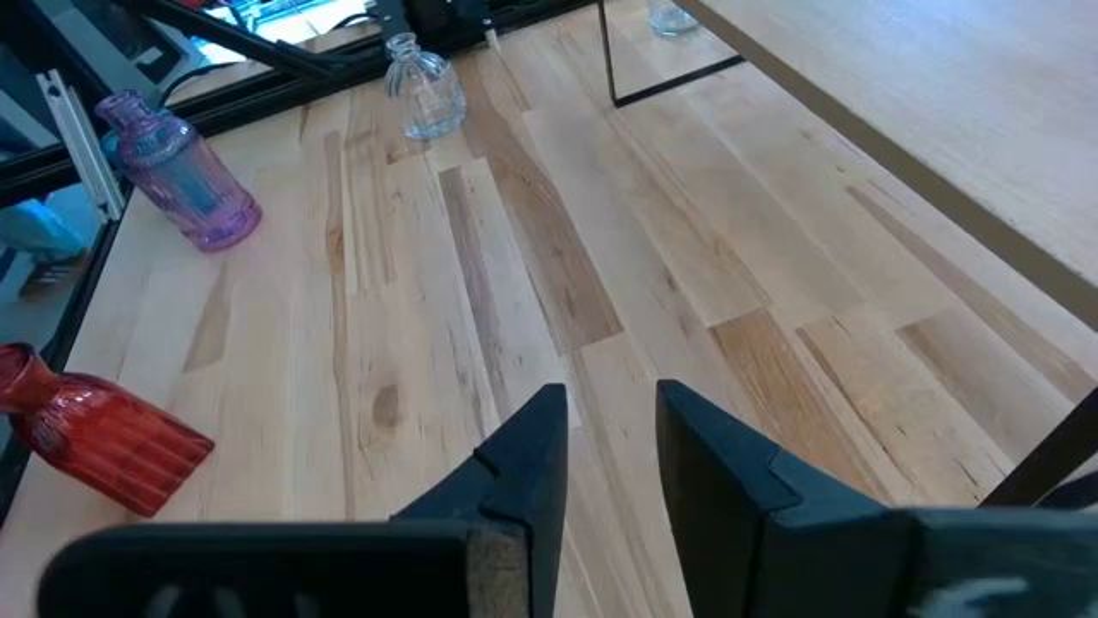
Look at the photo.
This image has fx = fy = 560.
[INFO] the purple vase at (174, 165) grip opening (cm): 6.2
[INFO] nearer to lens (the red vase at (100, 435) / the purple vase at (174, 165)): red vase
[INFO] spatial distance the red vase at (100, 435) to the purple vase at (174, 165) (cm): 23.2
